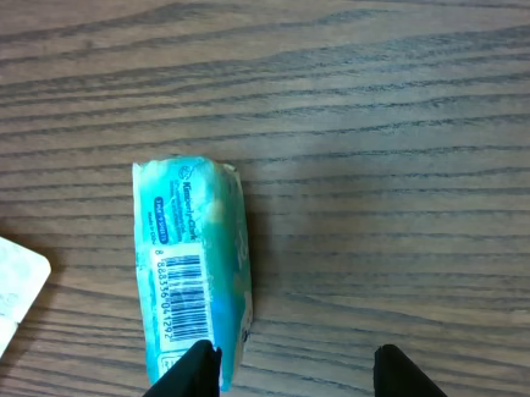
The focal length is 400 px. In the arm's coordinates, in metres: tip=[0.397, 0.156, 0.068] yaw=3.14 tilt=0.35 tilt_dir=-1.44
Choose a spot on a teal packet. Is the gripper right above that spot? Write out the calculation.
Teal packet: at (191, 214)
Going straight down, the gripper lands at: (316, 285)
Offset right in the image ≈ -0.037 m
Offset up in the image ≈ 0.034 m
Image right, in the arm's axes = (cos(yaw), sin(yaw)) = (cos(3.14), sin(3.14)) = (-1.000, 0.002)
Image up, in the arm's axes = (-sin(yaw), cos(yaw)) = (-0.002, -1.000)
Move = offset right × image right + offset up × image up = -0.037 × (-1.000, 0.002) + 0.034 × (-0.002, -1.000) = (0.037, -0.034) m
Target = tip + move = (0.397, 0.156) + (0.037, -0.034) = (0.434, 0.122) m
Length of the move = √(0.037² + (-0.034)²) = 0.050 m
Lined up (within 0.02 m)? 0.050 ≥ 0.02, so no
